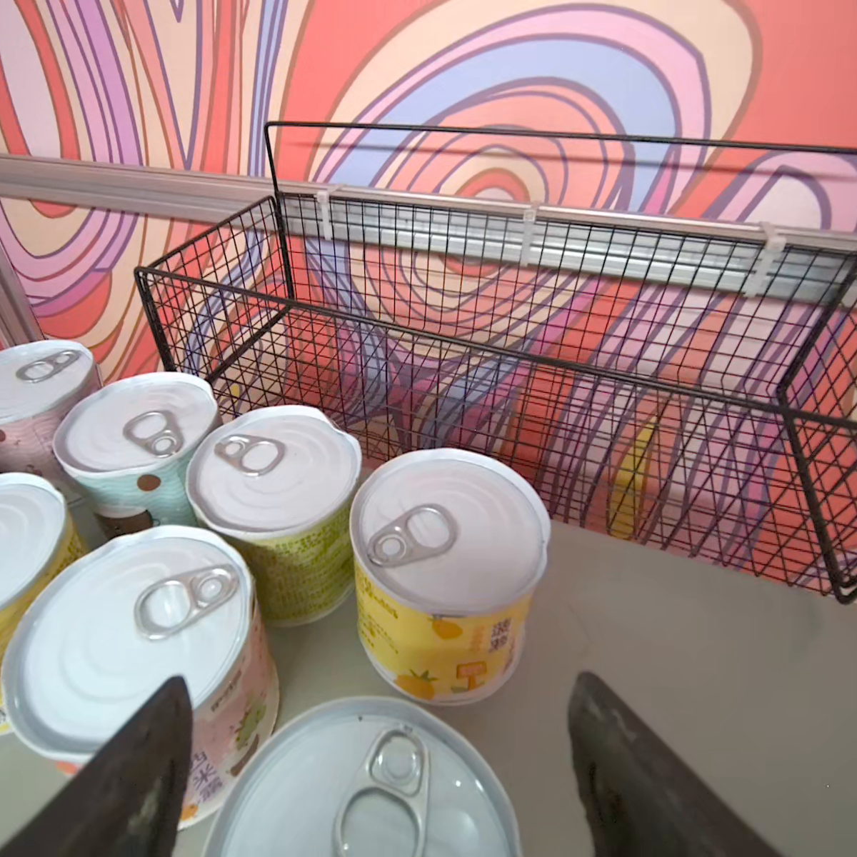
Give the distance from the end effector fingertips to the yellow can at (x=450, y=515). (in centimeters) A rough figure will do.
10 cm.

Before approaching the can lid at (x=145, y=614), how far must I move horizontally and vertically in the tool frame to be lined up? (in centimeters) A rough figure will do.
Left: 7 cm; down: 4 cm.

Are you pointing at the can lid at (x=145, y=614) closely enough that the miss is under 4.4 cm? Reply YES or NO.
NO.

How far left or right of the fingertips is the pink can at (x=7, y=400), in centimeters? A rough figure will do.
Left: 19 cm.

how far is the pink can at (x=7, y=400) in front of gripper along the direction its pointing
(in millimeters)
170 mm.

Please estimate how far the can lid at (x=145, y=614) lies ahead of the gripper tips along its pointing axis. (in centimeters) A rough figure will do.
5 cm.

